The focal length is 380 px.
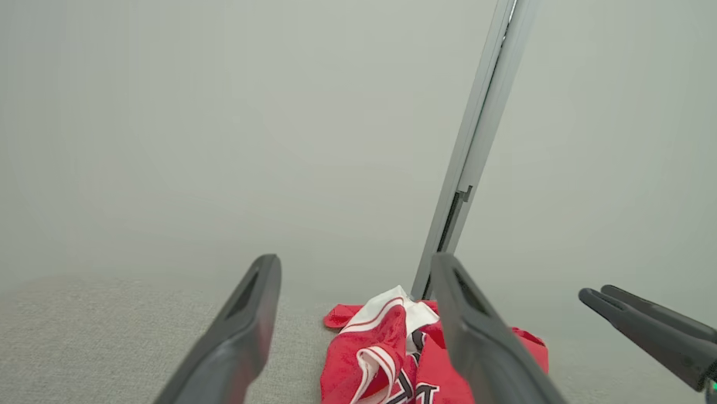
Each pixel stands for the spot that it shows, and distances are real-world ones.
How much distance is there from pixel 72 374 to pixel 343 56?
0.59 metres

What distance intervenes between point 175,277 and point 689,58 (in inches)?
42.62

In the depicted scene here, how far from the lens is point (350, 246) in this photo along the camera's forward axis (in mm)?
774

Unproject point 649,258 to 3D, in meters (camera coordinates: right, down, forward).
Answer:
(0.641, 0.124, 0.807)

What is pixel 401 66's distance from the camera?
69.7 cm

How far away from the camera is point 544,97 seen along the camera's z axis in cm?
71.9

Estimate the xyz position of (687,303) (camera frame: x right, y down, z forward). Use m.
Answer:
(0.766, 0.234, 0.834)

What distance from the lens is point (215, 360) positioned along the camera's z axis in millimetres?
67

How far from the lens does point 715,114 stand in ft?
2.41

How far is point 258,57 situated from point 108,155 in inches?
12.79

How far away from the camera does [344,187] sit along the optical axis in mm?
742

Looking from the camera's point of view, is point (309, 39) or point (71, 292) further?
point (309, 39)

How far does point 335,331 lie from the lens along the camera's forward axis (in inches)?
15.85

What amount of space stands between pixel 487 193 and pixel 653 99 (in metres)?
0.36

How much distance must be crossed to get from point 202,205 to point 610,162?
31.72 inches

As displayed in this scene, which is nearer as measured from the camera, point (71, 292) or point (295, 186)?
point (71, 292)

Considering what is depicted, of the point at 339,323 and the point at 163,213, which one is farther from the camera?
the point at 163,213

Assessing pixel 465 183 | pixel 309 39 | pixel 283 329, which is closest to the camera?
pixel 283 329

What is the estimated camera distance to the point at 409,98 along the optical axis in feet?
2.33

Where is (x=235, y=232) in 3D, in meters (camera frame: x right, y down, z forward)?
(-0.242, 0.061, 0.749)

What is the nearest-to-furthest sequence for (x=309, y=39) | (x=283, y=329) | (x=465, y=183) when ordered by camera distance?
(x=283, y=329), (x=309, y=39), (x=465, y=183)

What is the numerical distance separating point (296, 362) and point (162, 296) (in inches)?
7.25

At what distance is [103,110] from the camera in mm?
677
